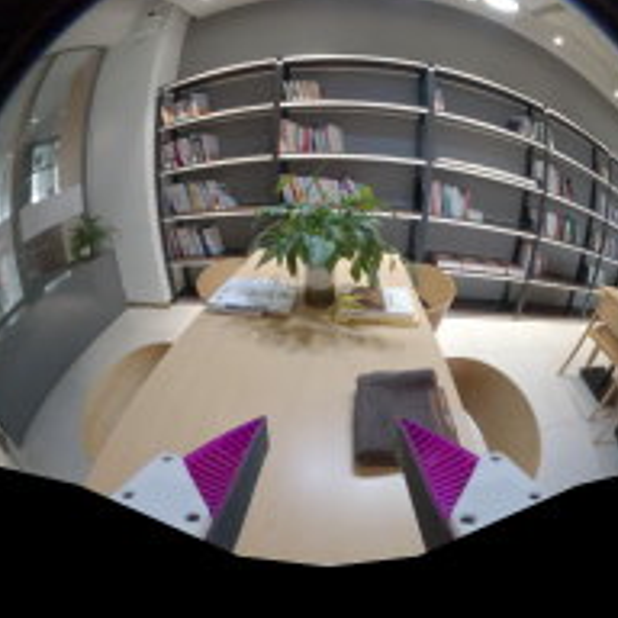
Could you figure out which of pixel x=133, y=436 and pixel x=346, y=529 is farther away? Format: JSON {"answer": "pixel x=133, y=436"}
Checking: how far is pixel x=503, y=429 from my camera right now? Use centimeters. Format: JSON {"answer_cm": 49.3}
From this vantage point, how far off is pixel x=175, y=317? Use centimeters. Format: JSON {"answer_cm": 232.5}
Who is nearer to the camera, pixel x=487, y=223 or pixel x=255, y=320? Format: JSON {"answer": "pixel x=255, y=320"}
Report the depth value at pixel x=288, y=91. Use centimeters. Format: JSON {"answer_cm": 163.1}
distance pixel x=175, y=317 and pixel x=503, y=429
Use centimeters. Format: JSON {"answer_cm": 247.3}
